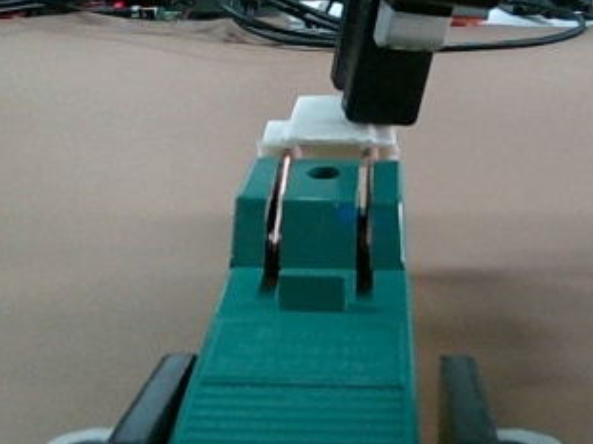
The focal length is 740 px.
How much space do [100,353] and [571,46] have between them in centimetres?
43.3

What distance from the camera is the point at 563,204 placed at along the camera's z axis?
0.281m

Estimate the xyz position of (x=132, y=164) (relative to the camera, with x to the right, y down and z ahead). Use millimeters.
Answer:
(-72, -26, 337)

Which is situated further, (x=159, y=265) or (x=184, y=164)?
(x=184, y=164)

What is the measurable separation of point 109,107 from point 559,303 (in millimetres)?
281

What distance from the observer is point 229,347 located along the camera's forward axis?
0.155m

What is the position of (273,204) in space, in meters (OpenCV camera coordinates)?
(-0.005, -0.005, 0.185)

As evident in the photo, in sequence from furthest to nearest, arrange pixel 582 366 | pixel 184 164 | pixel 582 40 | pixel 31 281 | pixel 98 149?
pixel 582 40 → pixel 98 149 → pixel 184 164 → pixel 31 281 → pixel 582 366

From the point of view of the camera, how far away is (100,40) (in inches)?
22.28

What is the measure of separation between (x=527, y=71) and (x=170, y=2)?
0.329 m

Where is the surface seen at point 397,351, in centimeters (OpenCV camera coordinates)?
(2.1, 2.6, 15.2)

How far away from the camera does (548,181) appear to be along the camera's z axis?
0.301 m

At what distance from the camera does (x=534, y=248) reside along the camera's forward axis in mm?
251

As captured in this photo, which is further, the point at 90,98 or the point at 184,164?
the point at 90,98

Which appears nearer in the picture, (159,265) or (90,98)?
(159,265)

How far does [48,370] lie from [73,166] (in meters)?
0.149

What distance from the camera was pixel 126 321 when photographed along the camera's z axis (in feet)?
0.740

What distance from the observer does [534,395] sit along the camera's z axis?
7.27 inches

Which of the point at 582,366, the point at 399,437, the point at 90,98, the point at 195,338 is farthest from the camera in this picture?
the point at 90,98

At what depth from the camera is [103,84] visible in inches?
17.95

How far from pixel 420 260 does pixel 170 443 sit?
5.22 inches

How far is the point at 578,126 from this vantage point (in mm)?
361

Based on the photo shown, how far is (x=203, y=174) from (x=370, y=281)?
0.163m
